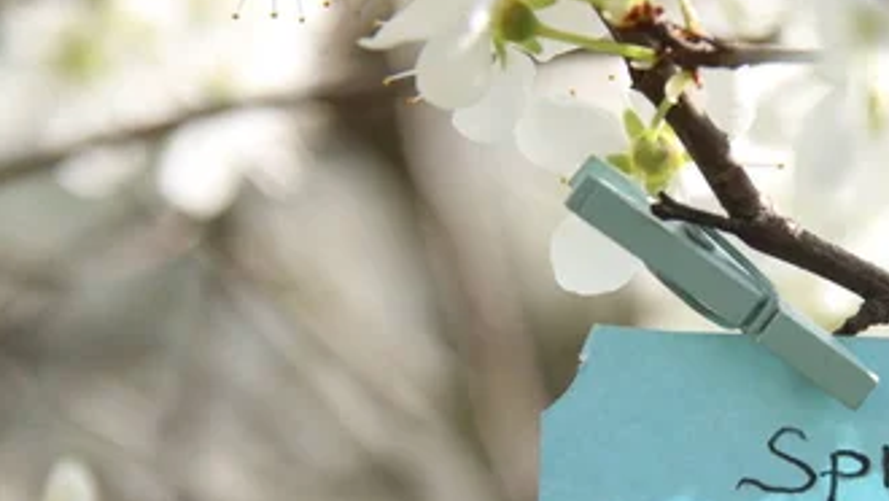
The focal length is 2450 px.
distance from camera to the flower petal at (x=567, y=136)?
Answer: Approximately 0.242 meters
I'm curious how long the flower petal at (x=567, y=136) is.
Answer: Approximately 0.011 meters
